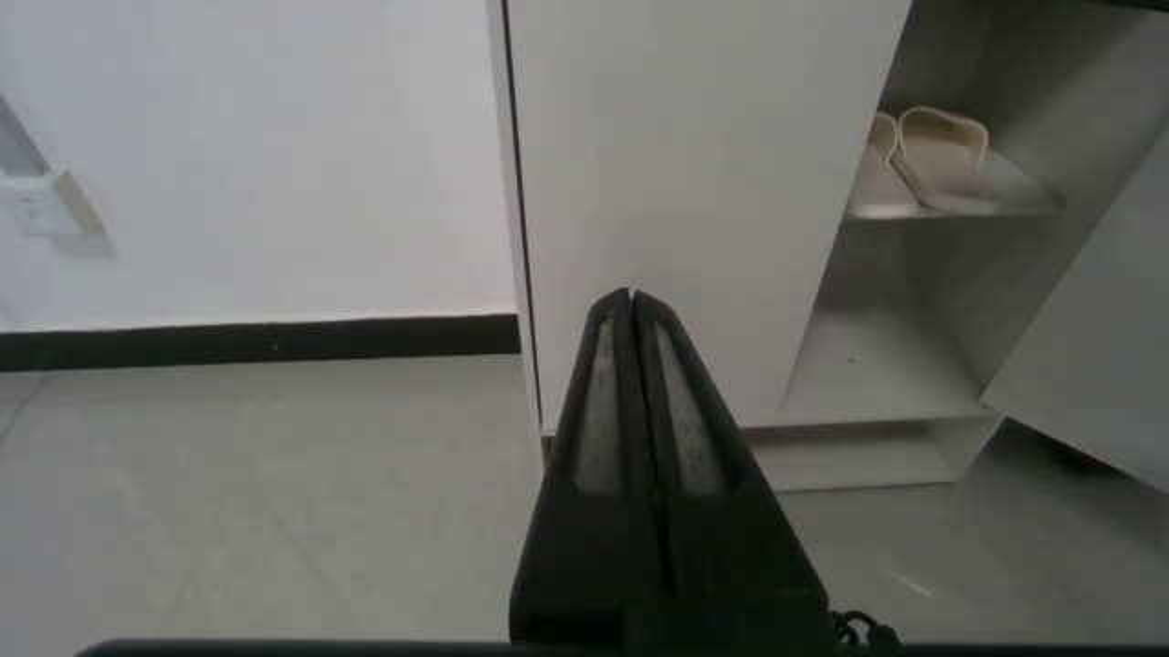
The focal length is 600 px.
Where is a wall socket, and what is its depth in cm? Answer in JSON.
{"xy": [42, 199], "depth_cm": 68.6}
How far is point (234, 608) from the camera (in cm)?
63.4
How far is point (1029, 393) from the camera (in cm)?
59.6
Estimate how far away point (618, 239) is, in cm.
45.5
